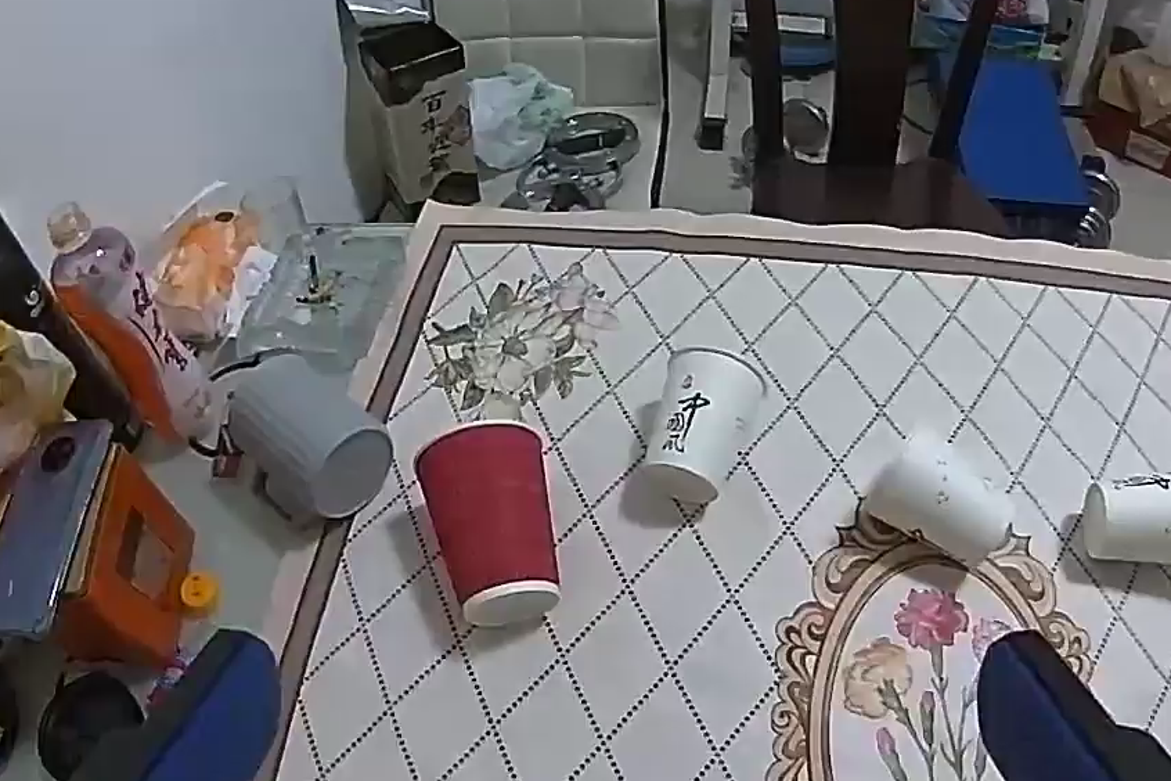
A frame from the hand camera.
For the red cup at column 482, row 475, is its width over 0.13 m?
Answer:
Nope.
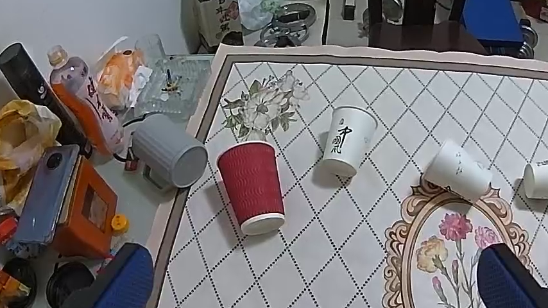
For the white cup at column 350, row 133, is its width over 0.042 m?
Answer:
Yep.
